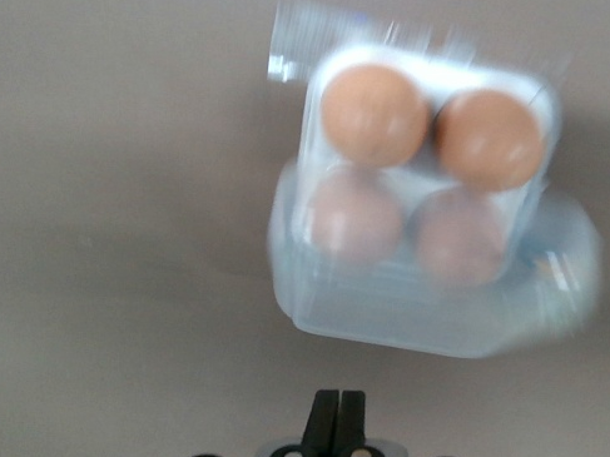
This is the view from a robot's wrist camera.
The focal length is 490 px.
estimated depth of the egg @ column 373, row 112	0.176 m
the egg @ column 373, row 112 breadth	0.041 m
